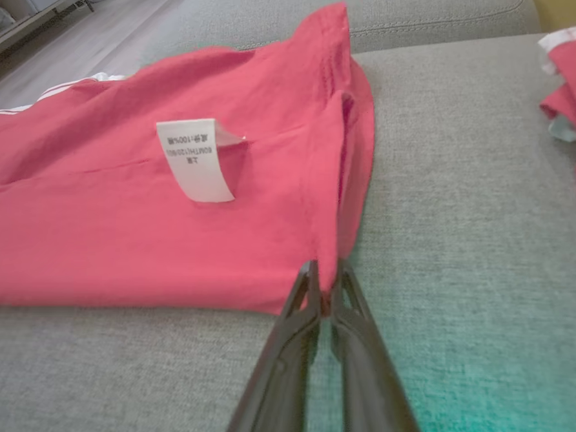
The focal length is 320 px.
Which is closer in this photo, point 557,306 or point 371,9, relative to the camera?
point 557,306

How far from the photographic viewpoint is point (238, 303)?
111mm

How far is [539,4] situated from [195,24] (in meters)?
0.464

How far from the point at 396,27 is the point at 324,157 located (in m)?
0.317

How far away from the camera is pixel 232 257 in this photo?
125mm

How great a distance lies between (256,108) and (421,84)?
0.099m

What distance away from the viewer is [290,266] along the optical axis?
11.4 cm

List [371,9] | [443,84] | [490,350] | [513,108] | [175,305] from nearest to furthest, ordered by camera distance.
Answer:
1. [490,350]
2. [175,305]
3. [513,108]
4. [443,84]
5. [371,9]

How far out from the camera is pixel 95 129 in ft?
0.757

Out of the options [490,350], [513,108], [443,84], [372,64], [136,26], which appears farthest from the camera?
[136,26]

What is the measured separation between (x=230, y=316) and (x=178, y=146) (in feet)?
0.230

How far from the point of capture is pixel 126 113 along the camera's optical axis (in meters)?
0.236

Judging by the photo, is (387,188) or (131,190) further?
(131,190)

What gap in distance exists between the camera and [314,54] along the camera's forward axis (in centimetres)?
18.9

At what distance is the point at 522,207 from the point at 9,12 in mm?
3020

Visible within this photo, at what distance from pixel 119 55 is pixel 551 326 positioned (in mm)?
1980

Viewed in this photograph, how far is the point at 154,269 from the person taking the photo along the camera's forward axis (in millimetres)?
128

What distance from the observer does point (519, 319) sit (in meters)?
0.088

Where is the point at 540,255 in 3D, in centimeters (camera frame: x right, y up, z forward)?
(8.7, -1.3, 9.9)

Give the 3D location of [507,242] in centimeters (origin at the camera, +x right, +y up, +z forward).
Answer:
(7.8, -0.9, 10.5)

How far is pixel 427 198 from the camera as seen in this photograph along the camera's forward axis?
0.415 feet

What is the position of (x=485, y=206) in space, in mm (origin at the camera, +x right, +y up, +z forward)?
(77, 4, 117)

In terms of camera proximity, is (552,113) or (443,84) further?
(443,84)
